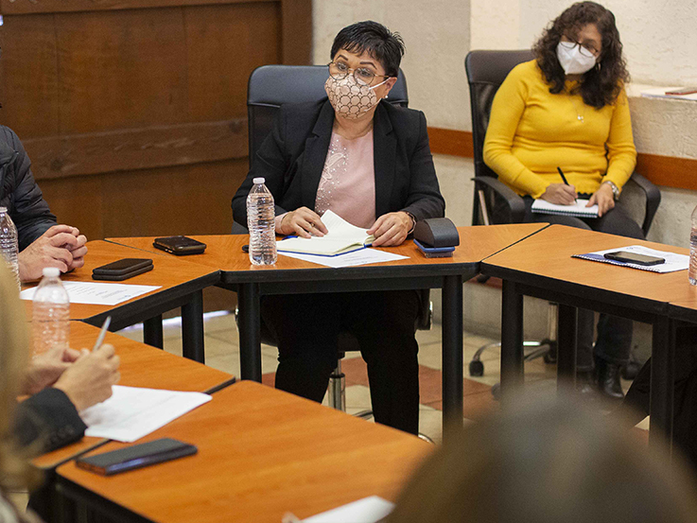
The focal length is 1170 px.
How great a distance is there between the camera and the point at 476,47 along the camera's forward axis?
4.87 meters

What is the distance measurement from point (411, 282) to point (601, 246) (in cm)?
56

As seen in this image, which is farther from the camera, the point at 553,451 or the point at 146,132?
the point at 146,132

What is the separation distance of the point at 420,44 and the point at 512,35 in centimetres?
40

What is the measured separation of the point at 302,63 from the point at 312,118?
1.88 metres

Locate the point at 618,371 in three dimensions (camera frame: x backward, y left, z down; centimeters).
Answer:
(-425, -98, 40)

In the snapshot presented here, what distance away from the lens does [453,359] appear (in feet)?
10.3

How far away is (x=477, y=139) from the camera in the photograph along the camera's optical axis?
4.35 m

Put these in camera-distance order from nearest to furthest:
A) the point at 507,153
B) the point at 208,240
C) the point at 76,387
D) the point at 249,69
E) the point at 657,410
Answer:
the point at 76,387
the point at 657,410
the point at 208,240
the point at 507,153
the point at 249,69

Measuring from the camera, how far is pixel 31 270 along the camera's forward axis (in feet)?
9.32

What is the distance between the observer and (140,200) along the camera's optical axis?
16.1 feet

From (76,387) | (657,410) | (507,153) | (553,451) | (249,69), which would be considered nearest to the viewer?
(553,451)

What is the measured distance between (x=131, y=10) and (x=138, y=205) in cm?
80

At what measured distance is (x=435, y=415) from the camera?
13.1 feet

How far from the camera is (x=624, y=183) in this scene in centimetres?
432

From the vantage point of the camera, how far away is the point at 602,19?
167 inches

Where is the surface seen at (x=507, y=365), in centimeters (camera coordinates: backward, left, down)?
(-318, -43, 28)

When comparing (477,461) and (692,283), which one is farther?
(692,283)

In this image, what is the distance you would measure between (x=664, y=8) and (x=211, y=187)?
201 centimetres

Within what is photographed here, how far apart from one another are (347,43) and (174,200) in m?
1.81

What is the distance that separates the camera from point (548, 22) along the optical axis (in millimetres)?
5066

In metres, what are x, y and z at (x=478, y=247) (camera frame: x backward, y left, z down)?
(-3.22, -0.35, -0.04)

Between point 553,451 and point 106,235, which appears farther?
point 106,235
